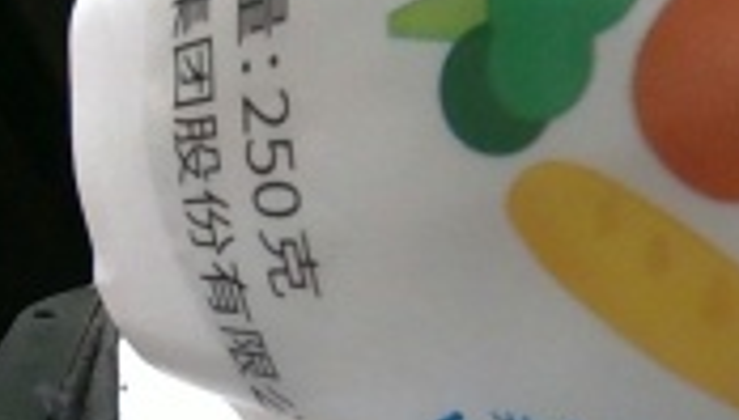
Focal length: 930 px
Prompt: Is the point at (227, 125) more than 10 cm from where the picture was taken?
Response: Nope

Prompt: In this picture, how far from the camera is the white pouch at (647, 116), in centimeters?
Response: 5.8 cm

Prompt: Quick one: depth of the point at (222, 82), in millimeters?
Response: 70 mm

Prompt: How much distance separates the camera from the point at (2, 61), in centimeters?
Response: 120.2 cm

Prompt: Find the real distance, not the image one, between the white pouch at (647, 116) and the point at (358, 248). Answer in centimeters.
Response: 2.2 cm

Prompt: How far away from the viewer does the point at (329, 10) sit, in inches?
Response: 2.6 in

